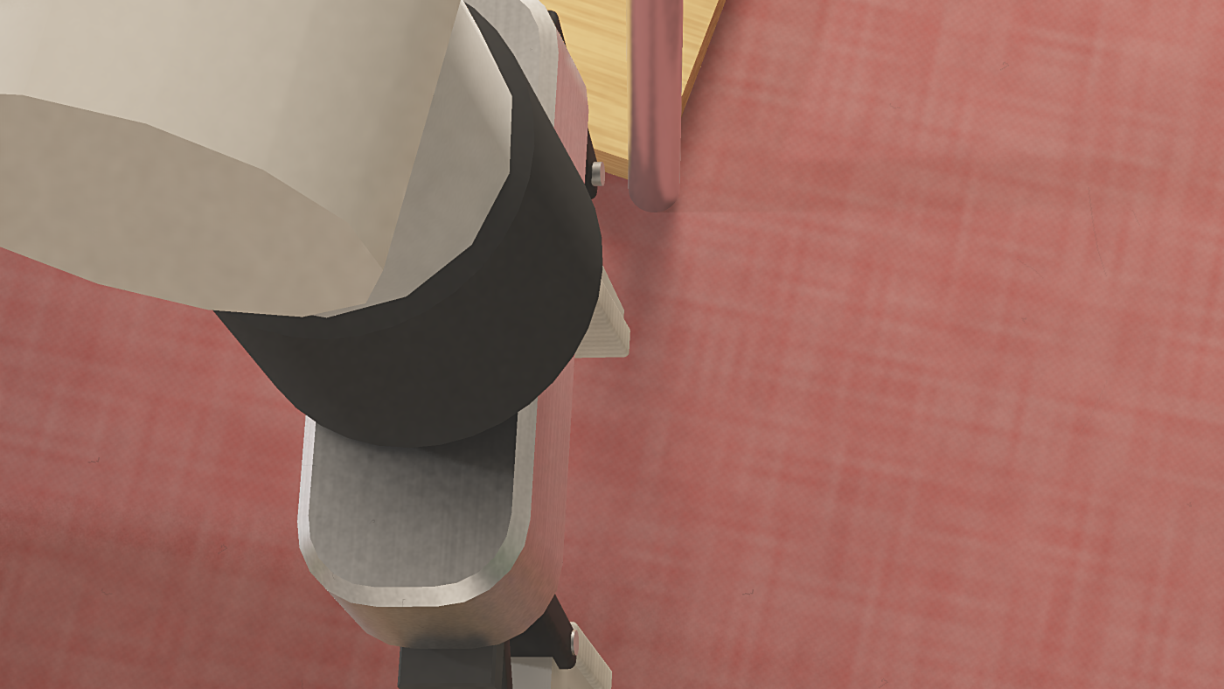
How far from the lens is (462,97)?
600 millimetres

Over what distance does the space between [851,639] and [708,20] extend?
0.185 meters

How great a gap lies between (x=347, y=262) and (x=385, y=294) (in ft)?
0.216

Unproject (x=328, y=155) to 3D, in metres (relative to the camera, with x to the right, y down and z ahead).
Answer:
(-0.036, -0.024, 0.538)

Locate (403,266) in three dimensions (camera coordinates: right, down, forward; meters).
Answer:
(-0.030, -0.011, 0.616)

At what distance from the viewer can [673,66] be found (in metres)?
1.120

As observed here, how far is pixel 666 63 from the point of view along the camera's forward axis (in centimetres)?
111.5

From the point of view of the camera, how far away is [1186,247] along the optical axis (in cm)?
121.5

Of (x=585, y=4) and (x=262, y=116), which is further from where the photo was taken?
(x=585, y=4)

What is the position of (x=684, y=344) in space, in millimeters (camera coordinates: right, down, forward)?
(21, 0, 1207)

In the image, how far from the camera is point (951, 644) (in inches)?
46.39

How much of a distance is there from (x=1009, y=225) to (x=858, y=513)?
0.319ft

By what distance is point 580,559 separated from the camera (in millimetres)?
1187

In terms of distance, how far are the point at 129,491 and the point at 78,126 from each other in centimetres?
67.0

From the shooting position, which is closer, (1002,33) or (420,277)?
(420,277)

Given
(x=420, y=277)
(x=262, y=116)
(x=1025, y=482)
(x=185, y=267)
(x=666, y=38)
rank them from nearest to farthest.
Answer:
(x=262, y=116) → (x=185, y=267) → (x=420, y=277) → (x=666, y=38) → (x=1025, y=482)

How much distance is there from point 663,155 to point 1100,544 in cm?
16.4

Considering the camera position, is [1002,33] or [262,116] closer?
[262,116]

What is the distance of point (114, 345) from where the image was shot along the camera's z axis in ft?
3.965

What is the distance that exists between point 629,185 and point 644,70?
100mm

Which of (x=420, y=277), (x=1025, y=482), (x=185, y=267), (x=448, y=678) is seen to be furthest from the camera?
(x=1025, y=482)

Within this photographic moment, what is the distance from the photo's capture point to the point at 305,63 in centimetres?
53.6

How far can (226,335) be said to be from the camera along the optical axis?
120.9 cm
